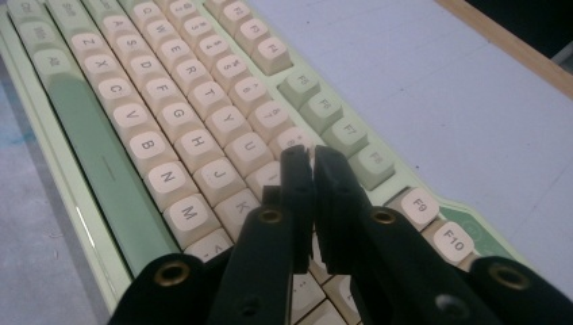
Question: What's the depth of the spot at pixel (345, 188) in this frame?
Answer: ~7.9 centimeters

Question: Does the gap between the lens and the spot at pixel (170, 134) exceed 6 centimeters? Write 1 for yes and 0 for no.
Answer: 1

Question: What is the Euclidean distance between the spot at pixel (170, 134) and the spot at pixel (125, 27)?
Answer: ~7.9 centimeters

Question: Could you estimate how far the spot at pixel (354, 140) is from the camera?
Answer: ~14.2 centimeters

